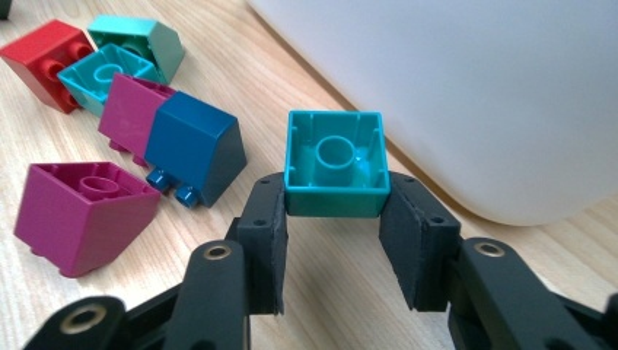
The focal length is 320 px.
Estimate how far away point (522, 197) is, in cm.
10.9
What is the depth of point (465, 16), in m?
0.088
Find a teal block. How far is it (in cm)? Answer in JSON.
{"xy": [335, 174], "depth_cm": 9.4}
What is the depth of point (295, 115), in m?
0.105
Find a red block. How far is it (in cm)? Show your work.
Location: (53, 47)
Opposite edges: (29, 87), (84, 35)
Span in the image = √((84 − 29)² + (87 − 35)²) = 76 px
Actual span ≈ 3.6 cm
Depth = focal length × actual span ÷ span in the image = 320 × 3.6 ÷ 76 = 15.2 cm
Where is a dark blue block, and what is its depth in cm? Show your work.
Location: (194, 150)
Opposite edges: (151, 132), (236, 174)
Span in the image = √((236 − 151)² + (174 − 132)²) = 95 px
Actual span ≈ 3.9 cm
Depth = focal length × actual span ÷ span in the image = 320 × 3.9 ÷ 95 = 13.1 cm
